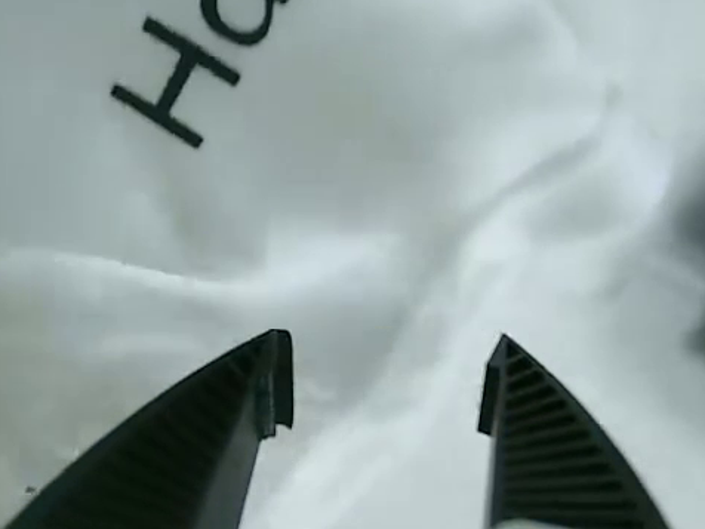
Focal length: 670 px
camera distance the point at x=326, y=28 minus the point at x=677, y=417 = -4.5 cm
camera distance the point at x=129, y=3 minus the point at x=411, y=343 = -3.8 cm
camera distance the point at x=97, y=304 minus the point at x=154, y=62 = 2.7 cm
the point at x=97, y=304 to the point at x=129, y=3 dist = 7.2 cm
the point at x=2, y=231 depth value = 15.2 cm
